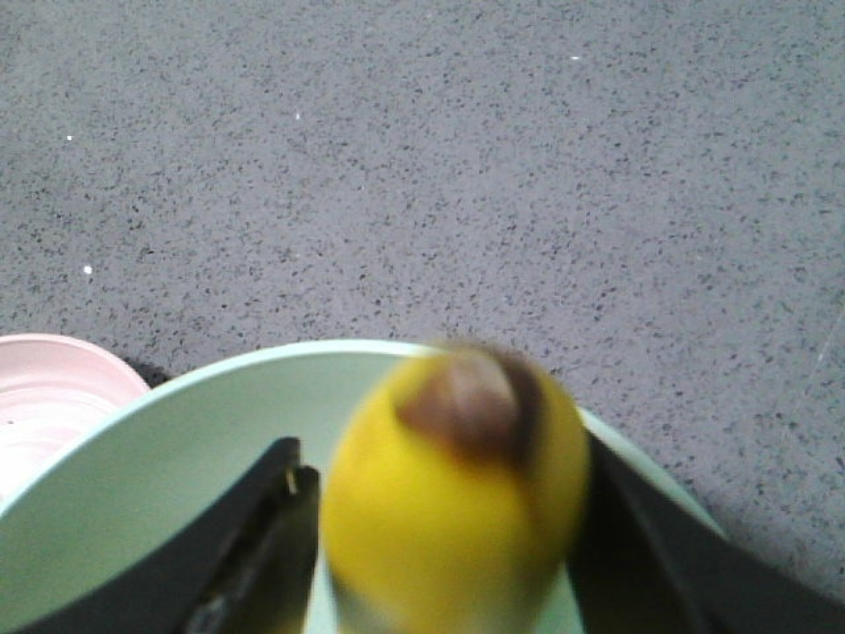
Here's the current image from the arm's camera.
Euclidean distance to the green bowl at (160,461) from fingertips: 10 centimeters
L/R of the pink plate at (62,383) w.r.t. gripper: left
forward gap from the fingertips along the gripper's axis to the pink plate at (62,383): 15 centimeters
